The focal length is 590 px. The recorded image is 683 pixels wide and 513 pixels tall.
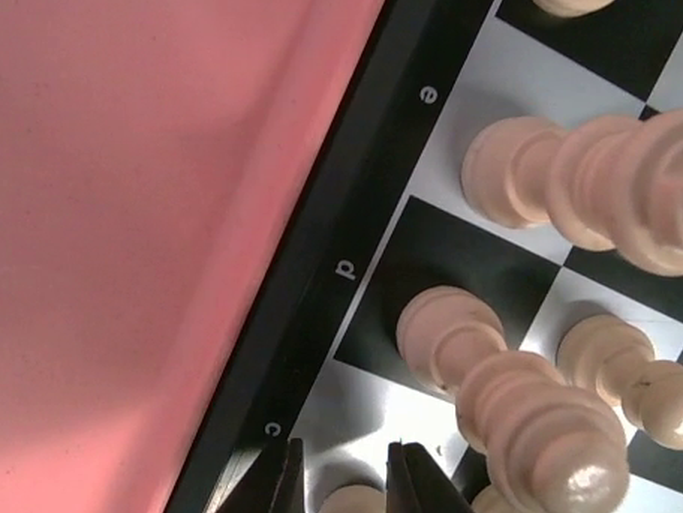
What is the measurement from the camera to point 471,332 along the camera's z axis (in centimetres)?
8.9

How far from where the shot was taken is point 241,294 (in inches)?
3.87

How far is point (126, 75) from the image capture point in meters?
0.101

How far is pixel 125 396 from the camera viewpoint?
111mm

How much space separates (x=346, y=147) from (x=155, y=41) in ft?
0.125

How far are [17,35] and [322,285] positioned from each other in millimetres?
66

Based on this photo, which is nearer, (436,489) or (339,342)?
(436,489)

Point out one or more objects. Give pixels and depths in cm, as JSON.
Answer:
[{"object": "pink tray", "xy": [95, 204], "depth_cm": 10.4}, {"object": "board", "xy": [361, 228], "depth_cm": 9.9}]

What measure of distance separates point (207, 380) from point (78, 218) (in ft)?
0.121

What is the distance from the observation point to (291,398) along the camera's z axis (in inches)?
4.05

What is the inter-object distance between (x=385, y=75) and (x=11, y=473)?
101 mm

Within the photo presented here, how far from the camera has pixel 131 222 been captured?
105mm

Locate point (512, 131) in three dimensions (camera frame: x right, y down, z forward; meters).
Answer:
(0.026, -0.019, 0.090)

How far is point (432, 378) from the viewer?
0.300ft

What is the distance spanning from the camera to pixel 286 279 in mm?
99

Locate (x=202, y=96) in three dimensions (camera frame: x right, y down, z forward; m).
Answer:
(-0.024, -0.028, 0.103)

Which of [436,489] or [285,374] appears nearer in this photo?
[436,489]
